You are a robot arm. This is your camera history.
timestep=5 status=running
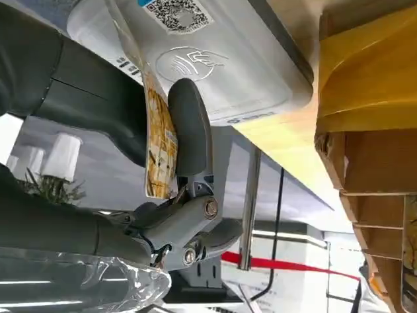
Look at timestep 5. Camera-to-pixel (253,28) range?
11.9 centimetres
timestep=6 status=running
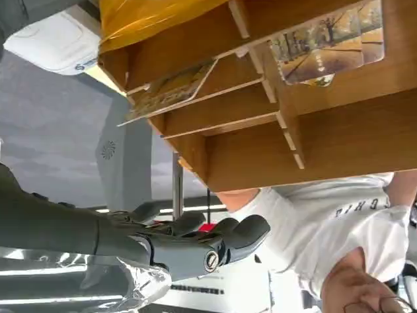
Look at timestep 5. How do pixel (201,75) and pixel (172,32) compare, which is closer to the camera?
pixel (172,32)
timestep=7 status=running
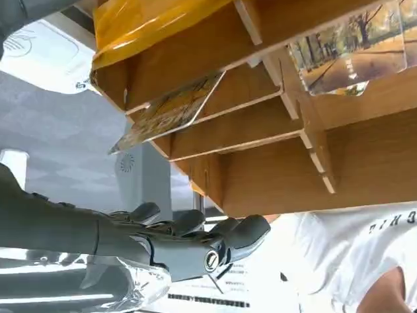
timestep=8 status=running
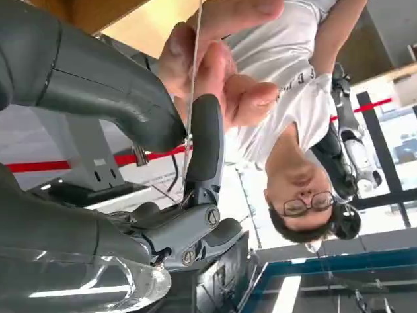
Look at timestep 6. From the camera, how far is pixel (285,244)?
74.5 centimetres
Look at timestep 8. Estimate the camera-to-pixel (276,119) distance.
84.7 centimetres
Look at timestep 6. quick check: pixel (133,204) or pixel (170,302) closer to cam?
pixel (133,204)
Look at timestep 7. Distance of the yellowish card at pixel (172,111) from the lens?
13.3 centimetres
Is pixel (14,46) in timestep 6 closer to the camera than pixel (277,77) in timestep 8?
yep
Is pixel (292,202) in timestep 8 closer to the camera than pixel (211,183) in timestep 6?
nope
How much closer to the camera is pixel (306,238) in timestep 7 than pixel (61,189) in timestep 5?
181.3 centimetres
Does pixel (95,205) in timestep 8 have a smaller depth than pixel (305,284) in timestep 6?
nope
